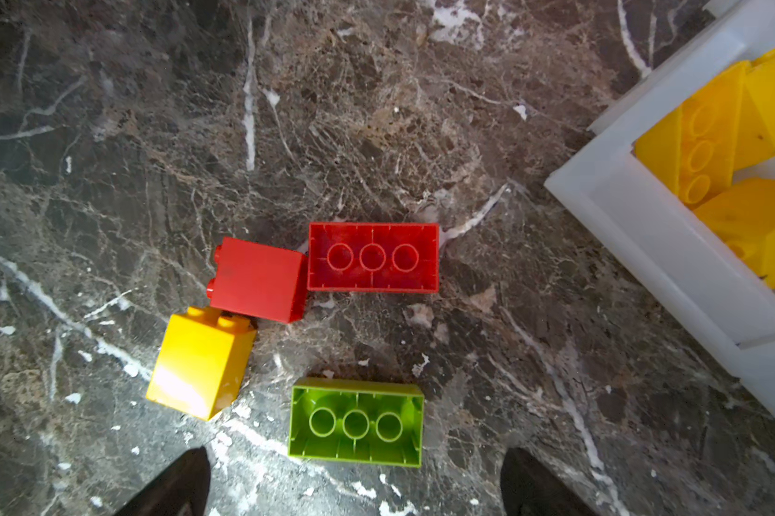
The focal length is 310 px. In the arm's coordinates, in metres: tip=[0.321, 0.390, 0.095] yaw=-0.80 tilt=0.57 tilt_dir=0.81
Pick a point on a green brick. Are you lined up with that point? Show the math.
Green brick: pixel (354, 420)
Spot straight below the gripper: (357, 409)
Offset right in the picture ≈ -0.001 m
Offset up in the picture ≈ -0.006 m
Picture right, in the arm's axes = (cos(yaw), sin(yaw)) = (cos(-0.80), sin(-0.80)) = (0.697, -0.717)
Picture up, in the arm's axes = (-sin(yaw), cos(yaw)) = (0.717, 0.697)
Move = offset right · picture right + offset up · picture up = -0.001 · (0.697, -0.717) + (-0.006) · (0.717, 0.697) = (-0.005, -0.003) m
New position = tip + move = (0.321, 0.390) + (-0.005, -0.003) = (0.316, 0.387) m
Distance to move = √((-0.005)² + (-0.003)²) = 0.006 m
Lined up (within 0.02 m)? 0.006 < 0.02, so yes
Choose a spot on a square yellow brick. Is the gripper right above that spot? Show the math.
Square yellow brick: pixel (208, 341)
Spot straight below the gripper: (357, 409)
Offset right in the picture ≈ -0.068 m
Offset up in the picture ≈ 0.031 m
Picture right, in the arm's axes = (cos(yaw), sin(yaw)) = (cos(-0.80), sin(-0.80)) = (0.697, -0.717)
Picture up, in the arm's axes = (-sin(yaw), cos(yaw)) = (0.717, 0.697)
Move = offset right · picture right + offset up · picture up = -0.068 · (0.697, -0.717) + 0.031 · (0.717, 0.697) = (-0.025, 0.070) m
New position = tip + move = (0.321, 0.390) + (-0.025, 0.070) = (0.296, 0.460) m
Distance to move = √((-0.025)² + 0.070²) = 0.074 m
Lined up (within 0.02 m)? 0.074 ≥ 0.02, so no
